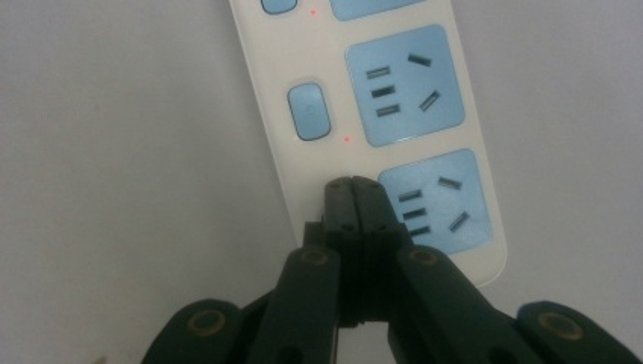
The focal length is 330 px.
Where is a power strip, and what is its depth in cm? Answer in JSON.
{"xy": [363, 84], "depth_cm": 10.7}
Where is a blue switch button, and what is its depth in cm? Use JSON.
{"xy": [308, 109], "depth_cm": 10.7}
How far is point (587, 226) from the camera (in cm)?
14.7
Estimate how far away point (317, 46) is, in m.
0.106
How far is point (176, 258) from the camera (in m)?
0.137
